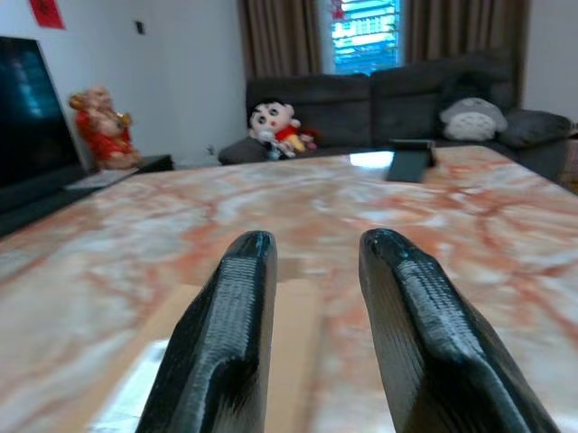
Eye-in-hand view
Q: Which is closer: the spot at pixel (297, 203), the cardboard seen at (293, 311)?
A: the cardboard seen at (293, 311)
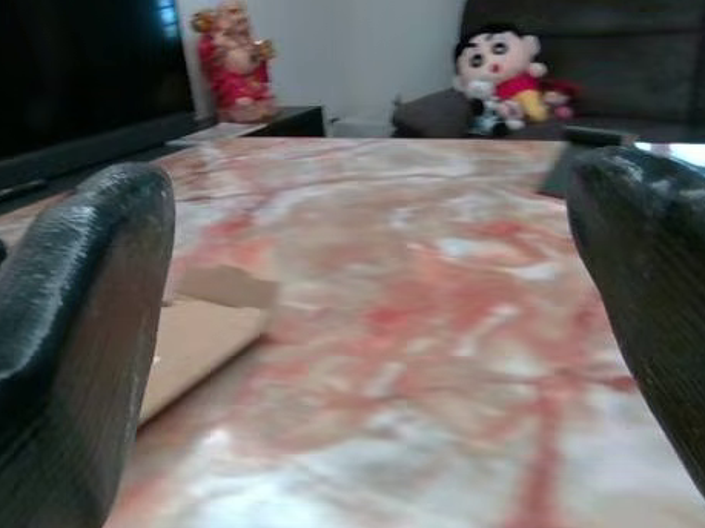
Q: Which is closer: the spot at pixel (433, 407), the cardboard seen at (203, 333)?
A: the spot at pixel (433, 407)
